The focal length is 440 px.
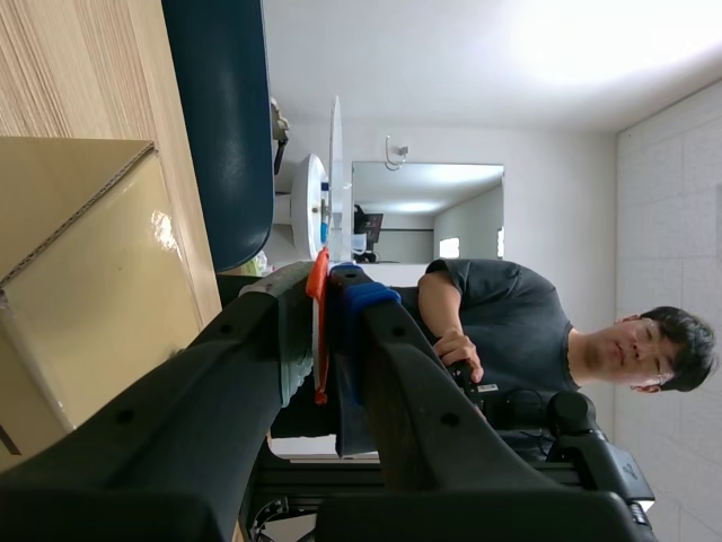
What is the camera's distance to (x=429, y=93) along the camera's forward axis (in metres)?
2.249

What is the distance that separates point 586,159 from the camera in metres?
2.707

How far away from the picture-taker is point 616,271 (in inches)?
106.46

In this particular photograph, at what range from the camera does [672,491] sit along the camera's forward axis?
226.1 centimetres

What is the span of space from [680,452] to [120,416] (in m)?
2.848

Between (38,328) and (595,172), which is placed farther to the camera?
(595,172)

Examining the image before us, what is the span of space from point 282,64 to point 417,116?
0.875 meters

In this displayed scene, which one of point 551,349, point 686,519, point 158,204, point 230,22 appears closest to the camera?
point 158,204

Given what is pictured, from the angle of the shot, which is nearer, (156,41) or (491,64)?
(156,41)

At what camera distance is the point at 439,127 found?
8.852 feet

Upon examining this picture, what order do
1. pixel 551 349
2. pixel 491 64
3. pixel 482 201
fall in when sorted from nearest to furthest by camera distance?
pixel 551 349 → pixel 491 64 → pixel 482 201

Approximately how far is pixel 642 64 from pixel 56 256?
2.353 meters

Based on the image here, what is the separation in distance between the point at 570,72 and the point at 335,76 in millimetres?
1083

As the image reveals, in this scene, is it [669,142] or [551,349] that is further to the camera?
[669,142]

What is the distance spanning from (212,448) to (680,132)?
277.0cm

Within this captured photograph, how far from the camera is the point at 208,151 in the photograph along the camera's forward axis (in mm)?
535

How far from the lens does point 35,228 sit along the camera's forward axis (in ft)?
0.384

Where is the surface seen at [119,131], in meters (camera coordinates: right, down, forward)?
(-0.194, -0.107, 0.340)

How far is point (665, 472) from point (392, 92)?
8.085ft

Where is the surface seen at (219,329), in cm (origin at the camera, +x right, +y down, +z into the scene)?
(-3.0, 1.2, 8.8)

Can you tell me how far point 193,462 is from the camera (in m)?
0.068

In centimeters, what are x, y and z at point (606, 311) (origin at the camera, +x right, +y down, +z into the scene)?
(147.5, 26.2, 270.5)

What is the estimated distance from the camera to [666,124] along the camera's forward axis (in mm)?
2301
